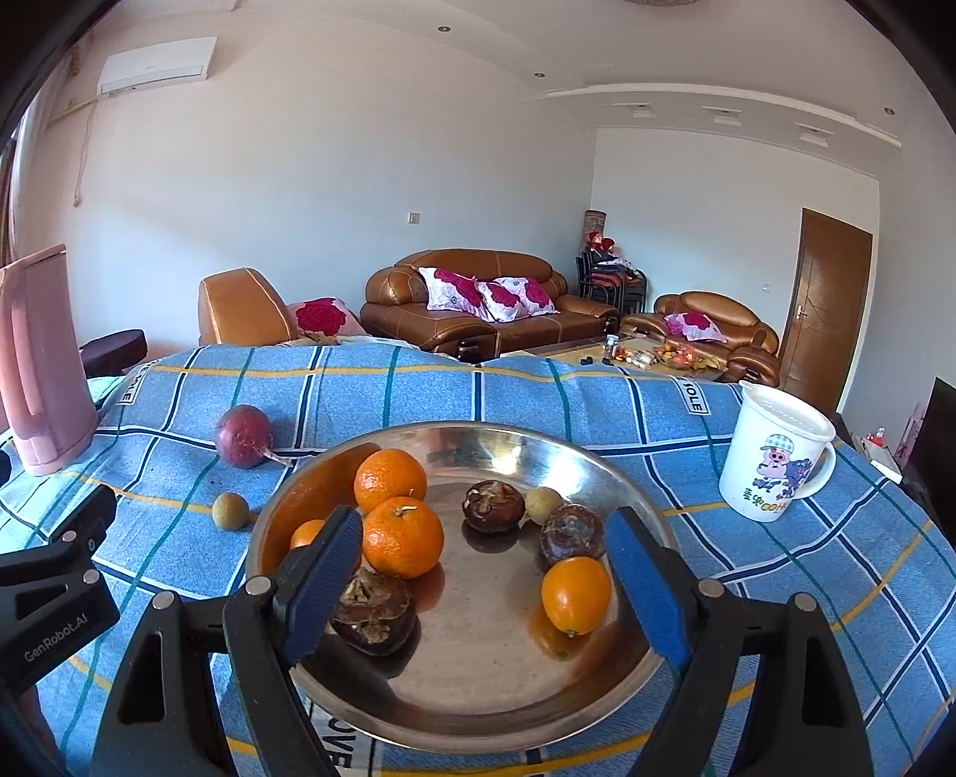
1. An arm moving in from the image's left side grabs the first object it reaches horizontally. Which is it, the white cup or the dark brown fruit located at column 493, row 505?
The dark brown fruit
2. Would the white cup be on the right or left hand side of a person facing the camera head-on?
Left
3. If this photo were flipped upside down, would the white cup appear below the smaller round fruit located at column 575, row 586?
Yes
